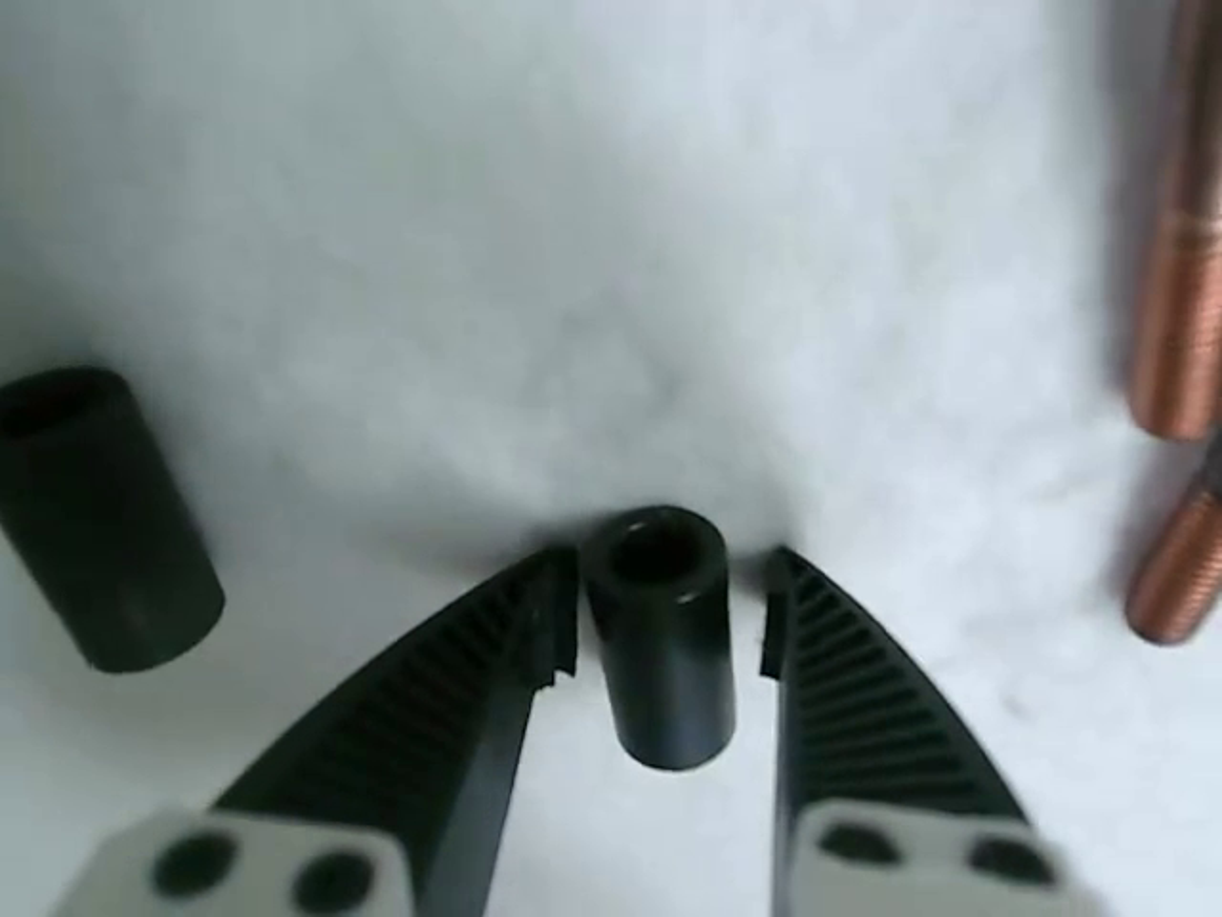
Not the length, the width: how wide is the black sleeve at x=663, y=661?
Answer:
0.7 in
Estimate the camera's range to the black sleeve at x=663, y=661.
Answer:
4.7 in
